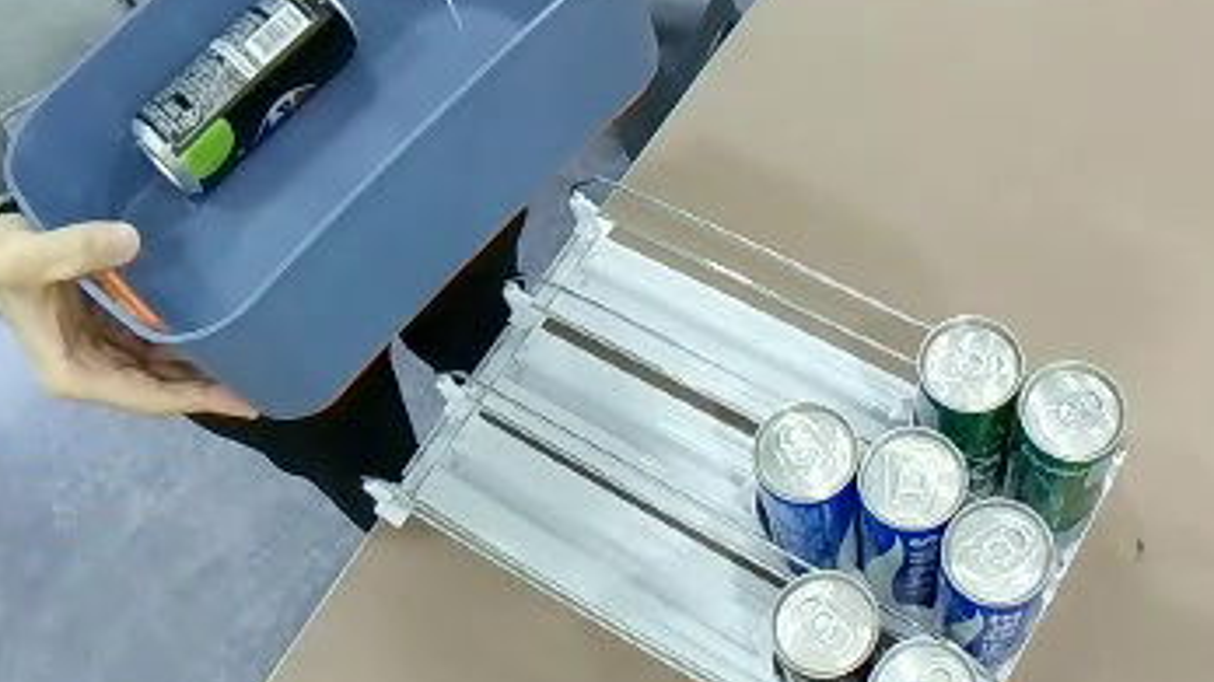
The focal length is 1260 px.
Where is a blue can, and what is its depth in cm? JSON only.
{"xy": [806, 445], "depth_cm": 59.2}
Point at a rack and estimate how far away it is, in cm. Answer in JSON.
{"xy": [582, 463], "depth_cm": 75.7}
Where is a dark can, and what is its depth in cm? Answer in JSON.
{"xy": [271, 61], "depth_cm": 56.0}
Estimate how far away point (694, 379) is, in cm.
76.5
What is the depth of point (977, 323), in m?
0.598
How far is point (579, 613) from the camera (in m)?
0.728
